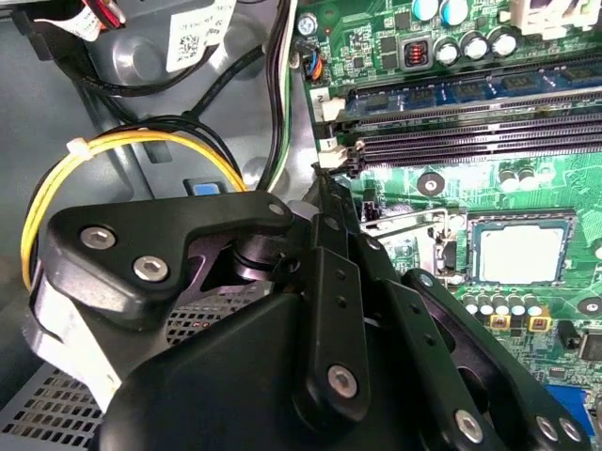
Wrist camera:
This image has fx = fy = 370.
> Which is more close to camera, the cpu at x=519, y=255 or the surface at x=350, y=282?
Of the cpu at x=519, y=255 and the surface at x=350, y=282, the shallower in depth is the surface at x=350, y=282.
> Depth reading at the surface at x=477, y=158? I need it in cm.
Measured from the camera, the surface at x=477, y=158 is 15.1 cm away.
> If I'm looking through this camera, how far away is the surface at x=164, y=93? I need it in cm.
The surface at x=164, y=93 sits 18.5 cm from the camera.
